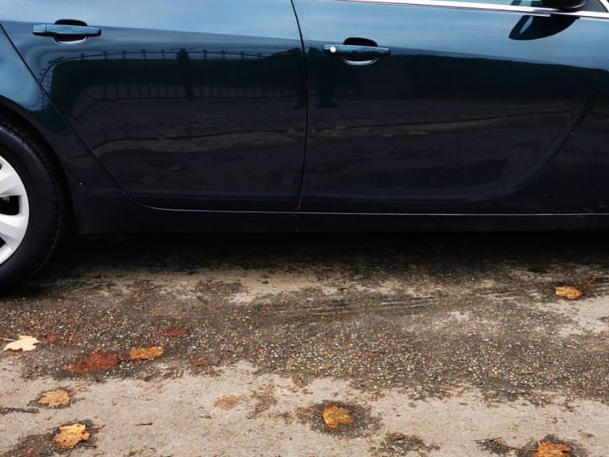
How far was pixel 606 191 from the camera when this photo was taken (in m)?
3.92

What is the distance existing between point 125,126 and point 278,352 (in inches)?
42.5

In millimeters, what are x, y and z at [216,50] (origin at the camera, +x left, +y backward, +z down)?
(339, -3696, -690)

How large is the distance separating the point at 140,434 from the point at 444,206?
5.23ft

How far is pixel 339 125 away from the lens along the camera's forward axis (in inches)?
148

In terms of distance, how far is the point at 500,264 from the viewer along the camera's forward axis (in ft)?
14.0

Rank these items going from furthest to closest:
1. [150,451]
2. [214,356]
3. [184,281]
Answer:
[184,281] → [214,356] → [150,451]

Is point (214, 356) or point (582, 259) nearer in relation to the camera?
point (214, 356)

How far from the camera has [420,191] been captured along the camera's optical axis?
3.88 metres

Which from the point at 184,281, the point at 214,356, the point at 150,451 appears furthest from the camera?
the point at 184,281

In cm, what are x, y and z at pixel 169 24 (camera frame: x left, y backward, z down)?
(52, -370, -79)

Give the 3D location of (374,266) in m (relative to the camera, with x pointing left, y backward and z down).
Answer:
(-0.31, -4.28, 0.16)

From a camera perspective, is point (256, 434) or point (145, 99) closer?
point (256, 434)

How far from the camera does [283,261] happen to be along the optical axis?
4.36 m

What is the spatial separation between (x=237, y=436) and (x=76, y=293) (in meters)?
1.39

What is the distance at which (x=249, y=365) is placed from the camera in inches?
132

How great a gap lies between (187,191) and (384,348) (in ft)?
3.39

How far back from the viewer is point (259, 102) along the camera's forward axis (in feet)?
12.3

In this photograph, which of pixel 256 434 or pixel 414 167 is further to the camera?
pixel 414 167

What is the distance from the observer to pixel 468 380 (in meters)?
3.23

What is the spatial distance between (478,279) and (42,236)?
1.80m

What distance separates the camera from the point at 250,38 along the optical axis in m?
3.69

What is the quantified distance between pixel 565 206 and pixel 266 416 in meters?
1.63
